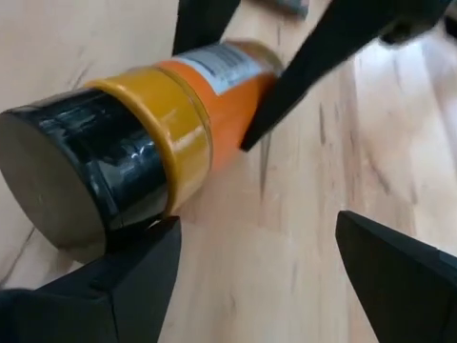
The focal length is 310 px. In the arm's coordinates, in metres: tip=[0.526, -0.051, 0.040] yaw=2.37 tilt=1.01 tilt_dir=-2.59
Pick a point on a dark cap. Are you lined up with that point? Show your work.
Dark cap: at (65, 176)
Going straight down, the gripper lands at: (222, 260)
Offset right in the picture ≈ -0.060 m
Offset up in the picture ≈ -0.008 m (measured parallel to the ground, though from here the point appears above the landing spot)
Picture right, in the arm's axes = (cos(yaw), sin(yaw)) = (cos(2.37), sin(2.37)) = (-0.717, 0.697)
Picture up, in the arm's axes = (-sin(yaw), cos(yaw)) = (-0.697, -0.717)
Move = offset right × picture right + offset up × picture up = -0.060 × (-0.717, 0.697) + (-0.008) × (-0.697, -0.717) = (0.049, -0.036) m
Goal = tip + move = (0.526, -0.051) + (0.049, -0.036) = (0.575, -0.087) m
Distance to move = √(0.049² + (-0.036)²) = 0.061 m
Lined up (within 0.02 m)? 0.061 ≥ 0.02, so no
